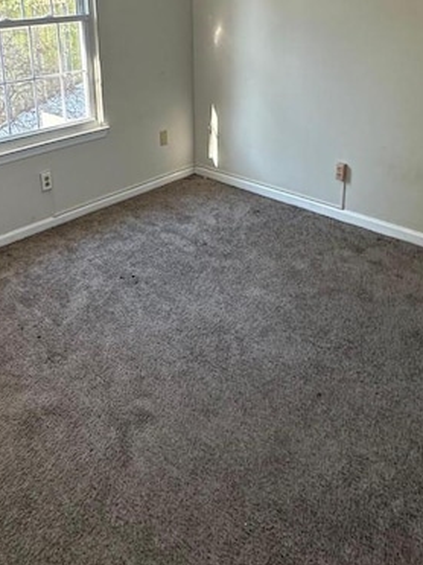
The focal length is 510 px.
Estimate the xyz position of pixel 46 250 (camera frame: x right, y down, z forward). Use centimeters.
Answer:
(-101, -20, 306)

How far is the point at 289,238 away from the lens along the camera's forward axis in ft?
10.7

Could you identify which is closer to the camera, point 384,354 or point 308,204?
point 384,354

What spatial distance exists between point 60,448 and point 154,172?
7.95ft

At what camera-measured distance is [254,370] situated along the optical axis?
2.30 metres

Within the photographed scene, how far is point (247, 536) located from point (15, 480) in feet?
2.39

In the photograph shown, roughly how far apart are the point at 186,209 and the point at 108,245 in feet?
2.35

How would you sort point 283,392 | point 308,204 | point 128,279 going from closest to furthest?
point 283,392 → point 128,279 → point 308,204

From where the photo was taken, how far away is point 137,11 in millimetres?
3166

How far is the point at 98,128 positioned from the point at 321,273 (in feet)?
5.49

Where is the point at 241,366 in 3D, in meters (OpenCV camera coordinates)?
(0.10, 0.30, 2.32)

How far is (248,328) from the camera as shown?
2530 millimetres

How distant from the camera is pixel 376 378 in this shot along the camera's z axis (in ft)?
7.55

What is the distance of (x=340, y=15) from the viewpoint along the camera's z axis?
9.55ft

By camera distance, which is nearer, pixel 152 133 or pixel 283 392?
pixel 283 392

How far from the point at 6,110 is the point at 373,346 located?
2302 millimetres

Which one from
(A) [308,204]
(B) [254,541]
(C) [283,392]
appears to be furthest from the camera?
(A) [308,204]

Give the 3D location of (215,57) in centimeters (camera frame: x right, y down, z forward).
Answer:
(4, -169, 362)

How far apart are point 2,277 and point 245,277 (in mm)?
1328

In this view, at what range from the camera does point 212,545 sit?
1.70 metres

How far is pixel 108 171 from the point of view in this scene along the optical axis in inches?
139

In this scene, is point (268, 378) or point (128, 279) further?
point (128, 279)

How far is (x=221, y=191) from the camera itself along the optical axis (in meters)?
3.91
